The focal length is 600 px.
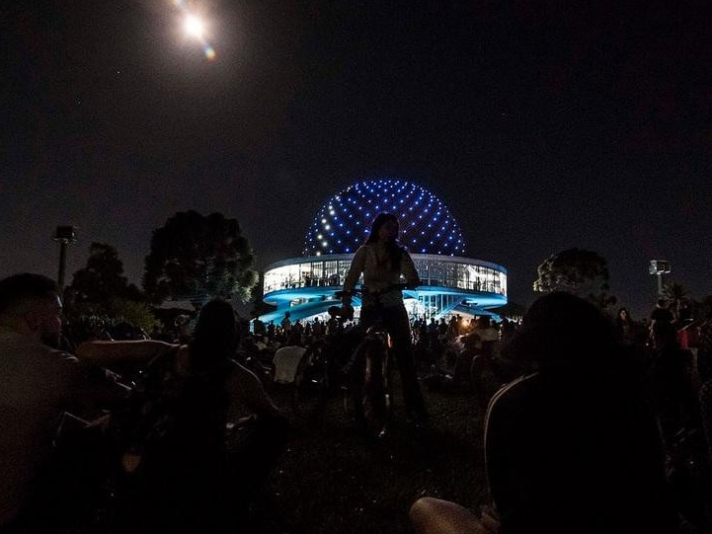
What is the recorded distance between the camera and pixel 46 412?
2391 millimetres

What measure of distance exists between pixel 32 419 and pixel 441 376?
381 inches

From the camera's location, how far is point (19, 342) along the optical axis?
235 centimetres

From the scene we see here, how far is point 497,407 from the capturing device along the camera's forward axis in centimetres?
179

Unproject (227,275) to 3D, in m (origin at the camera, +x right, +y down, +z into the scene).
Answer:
(-13.02, 0.91, 60.50)

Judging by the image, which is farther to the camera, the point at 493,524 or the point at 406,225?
the point at 406,225

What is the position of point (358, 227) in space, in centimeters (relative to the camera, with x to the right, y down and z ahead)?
(35, -516, 7901)

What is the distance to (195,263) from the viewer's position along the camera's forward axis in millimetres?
59581

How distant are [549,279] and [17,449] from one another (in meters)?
68.3

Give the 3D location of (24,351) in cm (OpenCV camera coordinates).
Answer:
(-133, 34, 234)

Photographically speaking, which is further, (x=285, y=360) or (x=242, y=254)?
(x=242, y=254)

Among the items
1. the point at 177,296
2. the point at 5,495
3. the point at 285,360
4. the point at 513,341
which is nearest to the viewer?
the point at 513,341

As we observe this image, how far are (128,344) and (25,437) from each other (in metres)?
0.58

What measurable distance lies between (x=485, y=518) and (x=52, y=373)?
177 cm

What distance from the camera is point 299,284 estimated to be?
72.8m

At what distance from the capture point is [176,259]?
2344 inches

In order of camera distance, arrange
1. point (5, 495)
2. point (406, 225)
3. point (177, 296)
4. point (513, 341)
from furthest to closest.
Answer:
point (406, 225) → point (177, 296) → point (5, 495) → point (513, 341)

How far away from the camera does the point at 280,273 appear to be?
7593 centimetres

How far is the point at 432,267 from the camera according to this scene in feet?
226

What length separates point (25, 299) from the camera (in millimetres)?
2557

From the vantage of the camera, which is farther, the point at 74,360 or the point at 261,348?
the point at 261,348

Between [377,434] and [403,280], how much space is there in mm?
1574

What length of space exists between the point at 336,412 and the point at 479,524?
18.0 feet
